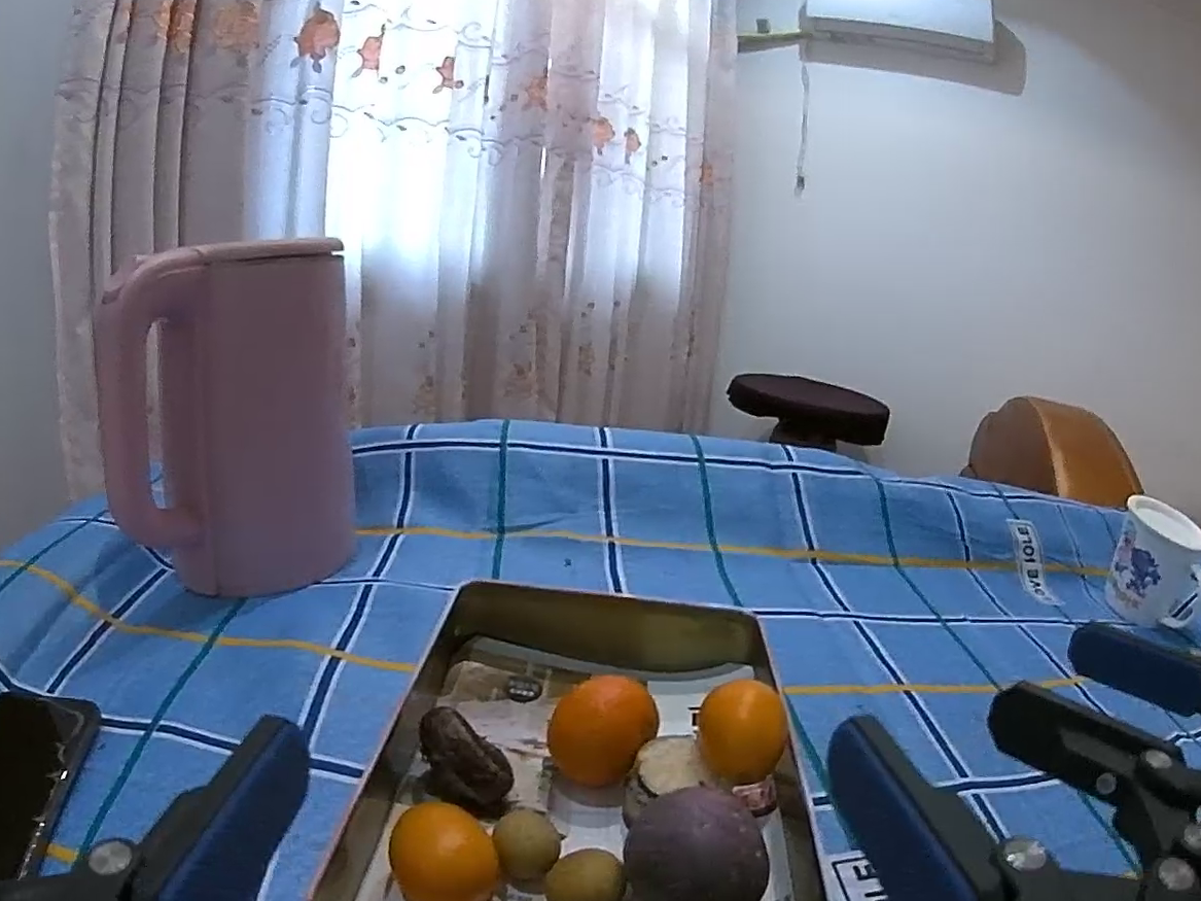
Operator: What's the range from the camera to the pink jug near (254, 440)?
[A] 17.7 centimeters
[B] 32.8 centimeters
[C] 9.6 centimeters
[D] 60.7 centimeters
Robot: B
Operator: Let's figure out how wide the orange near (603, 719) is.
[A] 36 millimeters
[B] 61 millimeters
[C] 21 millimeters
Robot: A
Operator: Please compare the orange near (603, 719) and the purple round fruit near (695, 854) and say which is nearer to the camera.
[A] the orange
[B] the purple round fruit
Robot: B
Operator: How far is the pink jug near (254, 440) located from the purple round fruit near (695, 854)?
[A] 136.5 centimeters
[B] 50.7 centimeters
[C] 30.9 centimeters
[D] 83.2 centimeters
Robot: C
